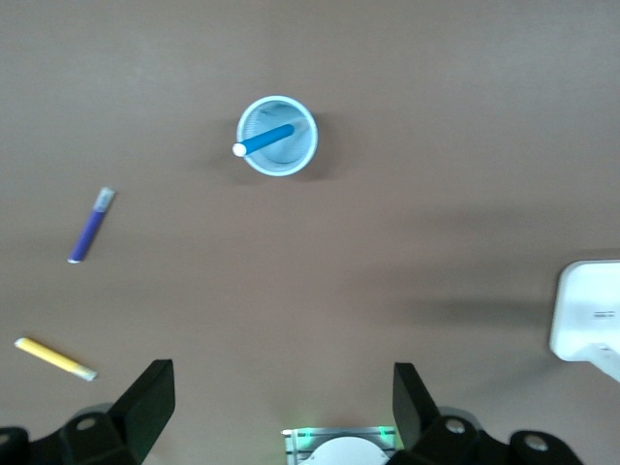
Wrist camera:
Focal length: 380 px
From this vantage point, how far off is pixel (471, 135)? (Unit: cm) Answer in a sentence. The estimated depth of pixel (471, 135) from the camera is 52.2cm.
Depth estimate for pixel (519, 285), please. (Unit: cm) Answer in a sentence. The range from the camera to pixel (519, 285) is 58.4cm.
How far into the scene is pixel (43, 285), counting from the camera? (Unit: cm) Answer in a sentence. From where the picture was taken, pixel (43, 285) is about 59.2cm away.
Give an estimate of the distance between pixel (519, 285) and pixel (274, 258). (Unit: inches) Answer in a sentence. The segment joining pixel (519, 285) and pixel (274, 258) has a length of 15.2in.
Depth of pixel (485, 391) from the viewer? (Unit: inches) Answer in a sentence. Along the camera's viewing axis, pixel (485, 391) is 25.2in out.
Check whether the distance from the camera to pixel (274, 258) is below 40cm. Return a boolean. false
